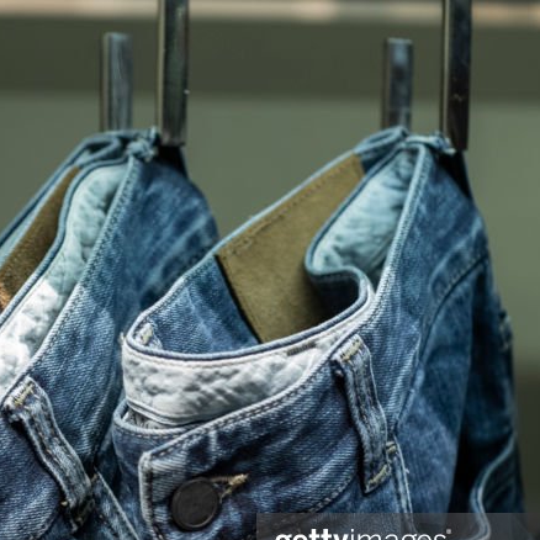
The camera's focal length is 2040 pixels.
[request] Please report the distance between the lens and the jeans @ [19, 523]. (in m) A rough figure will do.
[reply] 0.66
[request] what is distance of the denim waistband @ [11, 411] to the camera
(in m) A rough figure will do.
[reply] 0.66
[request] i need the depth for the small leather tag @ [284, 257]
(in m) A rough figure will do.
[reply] 0.75
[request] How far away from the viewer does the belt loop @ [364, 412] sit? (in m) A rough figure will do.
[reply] 0.66
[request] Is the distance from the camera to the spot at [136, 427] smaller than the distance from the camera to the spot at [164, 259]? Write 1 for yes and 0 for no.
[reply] 1
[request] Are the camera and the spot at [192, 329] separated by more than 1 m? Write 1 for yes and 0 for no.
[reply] 0
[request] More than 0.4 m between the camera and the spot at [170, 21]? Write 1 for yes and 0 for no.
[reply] 1
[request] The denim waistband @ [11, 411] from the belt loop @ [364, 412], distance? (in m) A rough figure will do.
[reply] 0.11
